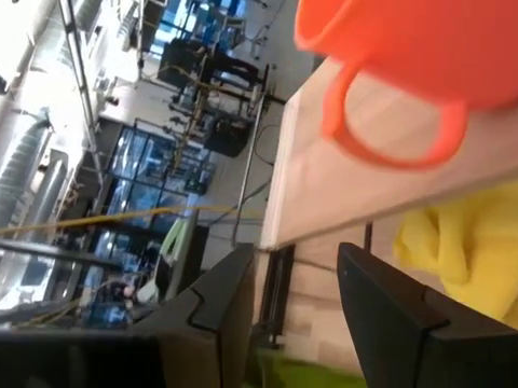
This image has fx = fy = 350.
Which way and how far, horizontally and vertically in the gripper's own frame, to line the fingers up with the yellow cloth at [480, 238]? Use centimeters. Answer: You'd move 16.0 cm to the right and 7.4 cm down.
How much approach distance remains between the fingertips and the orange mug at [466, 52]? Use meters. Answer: 0.038 m more.
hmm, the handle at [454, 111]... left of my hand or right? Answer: Right, no doubt.
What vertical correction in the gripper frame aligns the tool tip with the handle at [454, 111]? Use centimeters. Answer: The up/down offset of the handle at [454, 111] from the tool axis, in the end effector's frame, is 3.8 cm up.
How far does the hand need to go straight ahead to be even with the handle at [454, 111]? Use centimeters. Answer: Still 5.2 cm.
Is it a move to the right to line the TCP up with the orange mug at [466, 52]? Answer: Yes.
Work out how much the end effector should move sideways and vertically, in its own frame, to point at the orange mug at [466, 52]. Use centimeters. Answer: The alignment correction needed for the orange mug at [466, 52] in the gripper frame is 6.0 cm to the right and 6.0 cm up.
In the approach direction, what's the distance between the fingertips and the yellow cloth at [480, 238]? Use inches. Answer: The yellow cloth at [480, 238]: 6.1 in.
